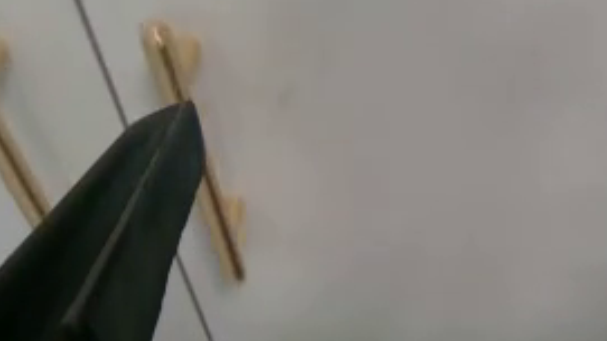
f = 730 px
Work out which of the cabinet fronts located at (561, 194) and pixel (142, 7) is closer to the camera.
Pixel (142, 7).

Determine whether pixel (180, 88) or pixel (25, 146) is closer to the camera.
Pixel (180, 88).

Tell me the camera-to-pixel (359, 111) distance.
30.1 cm.

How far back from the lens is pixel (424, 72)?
28.3 cm.

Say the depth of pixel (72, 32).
28.6 cm.

